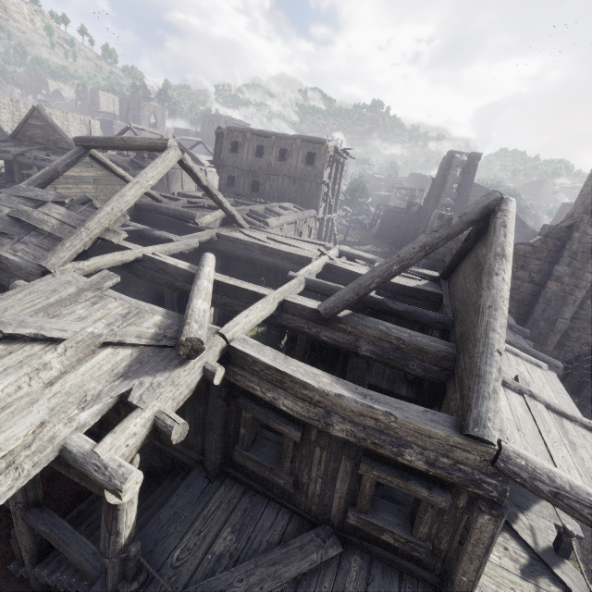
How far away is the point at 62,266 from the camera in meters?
7.02

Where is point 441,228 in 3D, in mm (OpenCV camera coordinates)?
(3284, -1512, 6672)

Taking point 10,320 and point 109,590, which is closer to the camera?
point 109,590

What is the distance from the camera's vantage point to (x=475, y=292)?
6402 mm

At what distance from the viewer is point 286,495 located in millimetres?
5824

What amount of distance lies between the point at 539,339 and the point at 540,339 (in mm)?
31

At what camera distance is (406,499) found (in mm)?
6504

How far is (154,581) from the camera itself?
15.2 ft

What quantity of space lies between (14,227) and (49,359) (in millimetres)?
5971

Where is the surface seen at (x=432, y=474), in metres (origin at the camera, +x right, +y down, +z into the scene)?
(2.01, 2.64, 4.37)

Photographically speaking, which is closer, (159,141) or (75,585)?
(75,585)

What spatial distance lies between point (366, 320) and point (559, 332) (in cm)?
1071

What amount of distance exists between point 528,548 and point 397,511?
3.22 meters

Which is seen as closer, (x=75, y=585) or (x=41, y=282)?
(x=75, y=585)

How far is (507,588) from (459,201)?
21282 mm

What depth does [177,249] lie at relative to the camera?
10164mm

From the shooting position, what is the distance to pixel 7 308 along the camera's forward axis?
5.59 meters

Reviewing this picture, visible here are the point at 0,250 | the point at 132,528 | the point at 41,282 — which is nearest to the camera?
the point at 132,528

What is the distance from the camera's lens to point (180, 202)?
14.9 metres

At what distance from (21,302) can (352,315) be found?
6.85 m

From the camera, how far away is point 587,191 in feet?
36.9

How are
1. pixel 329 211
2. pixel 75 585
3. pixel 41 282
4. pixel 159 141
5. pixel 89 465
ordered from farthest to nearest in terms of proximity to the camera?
pixel 329 211, pixel 159 141, pixel 41 282, pixel 75 585, pixel 89 465

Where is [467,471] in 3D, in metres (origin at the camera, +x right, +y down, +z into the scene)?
(2.41, 2.47, 4.16)
